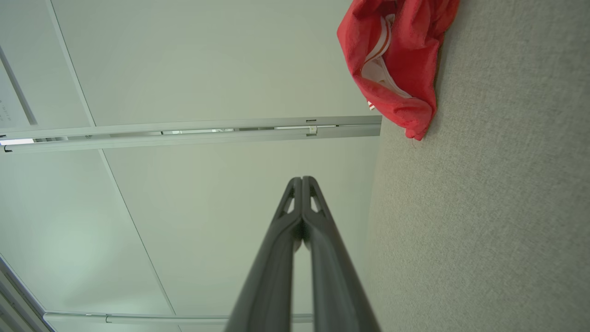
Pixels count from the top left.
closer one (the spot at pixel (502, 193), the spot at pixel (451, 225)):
the spot at pixel (502, 193)
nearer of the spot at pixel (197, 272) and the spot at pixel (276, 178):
the spot at pixel (276, 178)
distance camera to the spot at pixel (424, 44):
21.3 centimetres
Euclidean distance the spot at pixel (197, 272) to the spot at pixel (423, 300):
95.5 centimetres
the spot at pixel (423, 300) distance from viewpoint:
26.3 centimetres
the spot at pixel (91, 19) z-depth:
60.5 centimetres
